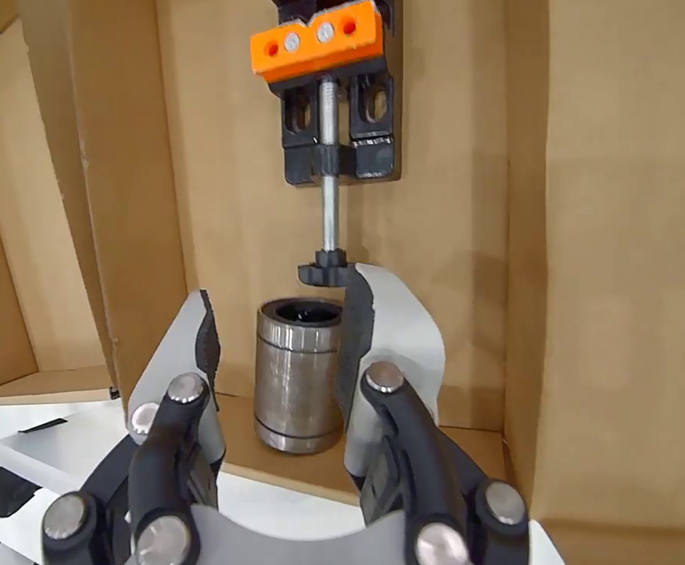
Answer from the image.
Operator: Give me the range from the camera to the vise at (329, 45). Report lengths in cm.
Robot: 15.0 centimeters.
Operator: How much further from the camera does the spot at (51, 459) appear to be than the spot at (628, 288) (cm)?
Robot: 8.6 centimeters.
Operator: How much is the distance from the vise at (329, 45) to the spot at (497, 97) (cm)?
Robot: 8.2 centimeters.
Operator: what is distance of the spot at (323, 155) to the camera
Report lengths in cm.
Robot: 17.3 centimeters.
Operator: Who's closer to the camera, the spot at (68, 97) or the spot at (553, 300)?
Robot: The spot at (553, 300).
Operator: Say how far the spot at (51, 459) is from the spot at (553, 300). Report lengths in cm.
Robot: 28.8 centimeters.
